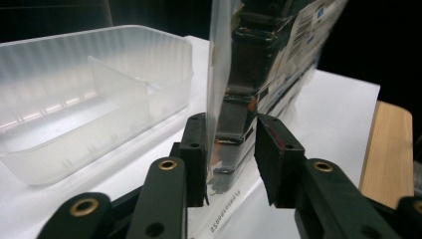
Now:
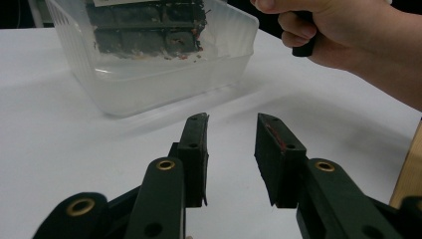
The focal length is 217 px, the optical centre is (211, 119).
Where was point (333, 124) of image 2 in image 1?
[293, 129]
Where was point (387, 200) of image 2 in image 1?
hidden
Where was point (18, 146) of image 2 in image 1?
out of view
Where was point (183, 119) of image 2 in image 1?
[125, 167]
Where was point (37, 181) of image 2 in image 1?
out of view
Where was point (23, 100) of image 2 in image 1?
out of view
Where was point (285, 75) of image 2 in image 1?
hidden
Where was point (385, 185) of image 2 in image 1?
hidden
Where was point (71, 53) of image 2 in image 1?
out of view
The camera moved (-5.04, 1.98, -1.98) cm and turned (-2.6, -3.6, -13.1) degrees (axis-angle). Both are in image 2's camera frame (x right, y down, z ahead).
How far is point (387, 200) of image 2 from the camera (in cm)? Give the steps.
Match in image 1: hidden, so can't triangulate
Estimated depth ≈ 22.0 cm
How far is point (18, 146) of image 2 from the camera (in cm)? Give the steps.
Match in image 1: out of view, so can't triangulate
Estimated depth ≈ 18.1 cm
